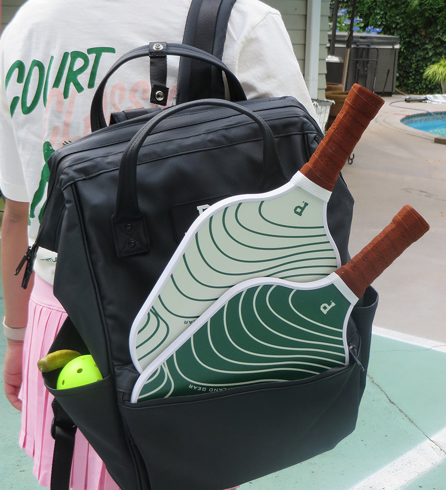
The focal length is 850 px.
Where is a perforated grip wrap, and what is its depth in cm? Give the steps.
Pixel: (342, 136)
Endpoints: (315, 182), (369, 90)
Size in pixels = sqrt((369 - 315)^2 + (182 - 90)^2) = 107 px
True size: about 12.3 cm
Depth = focal length * true size / size in pixels = 850 * 12.3 / 107 = 97.7 cm
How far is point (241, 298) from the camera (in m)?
0.980
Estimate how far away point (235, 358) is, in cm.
100.8
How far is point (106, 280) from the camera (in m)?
0.988
